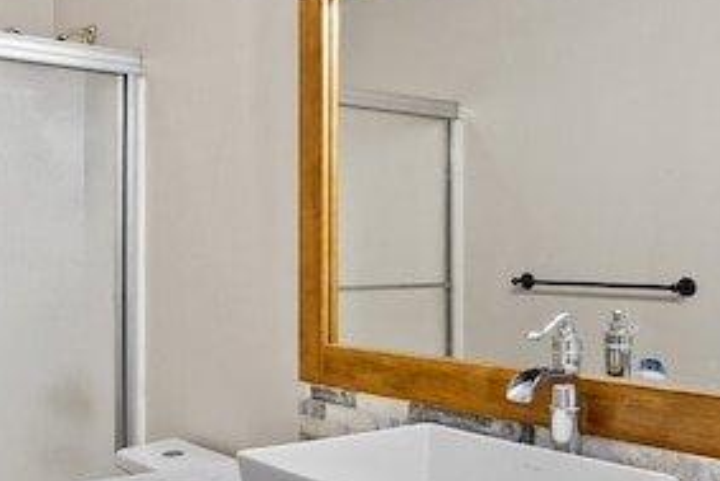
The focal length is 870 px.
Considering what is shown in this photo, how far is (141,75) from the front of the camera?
2.68 metres

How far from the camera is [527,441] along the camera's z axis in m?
1.49

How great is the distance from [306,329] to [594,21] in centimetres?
91

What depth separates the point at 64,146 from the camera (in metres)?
2.63

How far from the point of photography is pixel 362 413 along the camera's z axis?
71.8 inches

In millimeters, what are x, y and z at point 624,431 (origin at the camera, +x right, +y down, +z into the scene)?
(399, 293, 1366)

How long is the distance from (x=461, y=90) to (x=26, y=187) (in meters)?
1.51

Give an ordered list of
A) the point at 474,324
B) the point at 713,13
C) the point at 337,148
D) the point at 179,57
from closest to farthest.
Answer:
the point at 713,13 → the point at 474,324 → the point at 337,148 → the point at 179,57

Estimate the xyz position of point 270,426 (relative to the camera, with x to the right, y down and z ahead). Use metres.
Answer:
(-0.22, 0.46, 2.10)

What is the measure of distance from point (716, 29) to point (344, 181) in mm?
827

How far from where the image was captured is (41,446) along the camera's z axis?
2557mm

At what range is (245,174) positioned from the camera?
2230 mm

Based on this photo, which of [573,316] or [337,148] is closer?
[573,316]

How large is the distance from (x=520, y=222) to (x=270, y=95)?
0.84 m

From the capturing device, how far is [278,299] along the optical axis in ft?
6.89

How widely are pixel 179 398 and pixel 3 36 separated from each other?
3.88 ft

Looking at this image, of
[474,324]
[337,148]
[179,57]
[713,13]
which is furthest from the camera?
[179,57]

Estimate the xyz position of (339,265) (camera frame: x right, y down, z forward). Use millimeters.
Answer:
(-50, 57, 1916)

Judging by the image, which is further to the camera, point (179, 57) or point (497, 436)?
point (179, 57)

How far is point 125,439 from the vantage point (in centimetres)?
266

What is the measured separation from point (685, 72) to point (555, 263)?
0.36 metres

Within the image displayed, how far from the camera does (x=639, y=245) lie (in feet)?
4.52

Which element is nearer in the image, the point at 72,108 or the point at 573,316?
the point at 573,316
